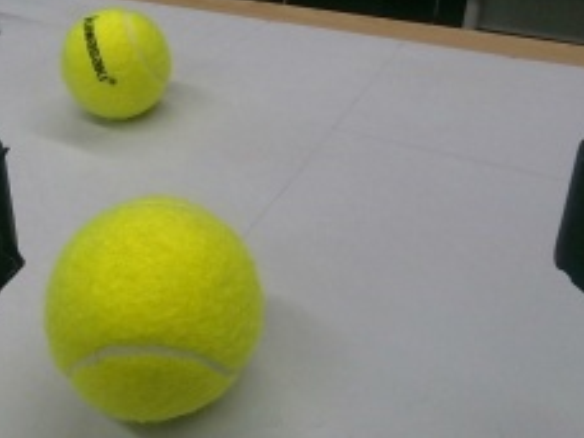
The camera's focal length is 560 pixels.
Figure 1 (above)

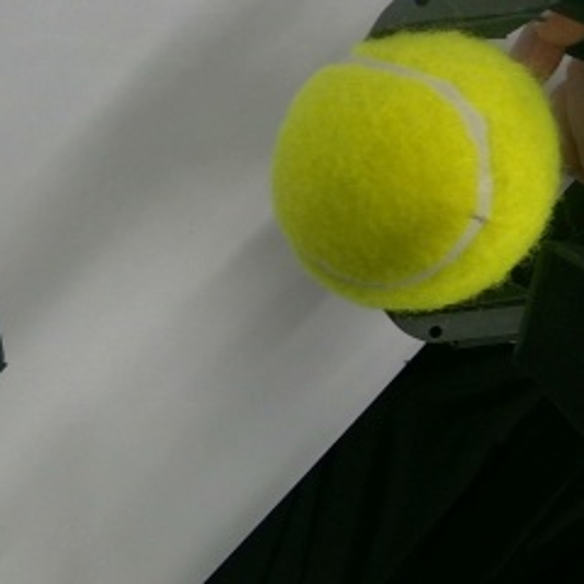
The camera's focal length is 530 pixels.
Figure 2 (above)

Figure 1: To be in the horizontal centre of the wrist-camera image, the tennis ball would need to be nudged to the right.
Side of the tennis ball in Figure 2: right.
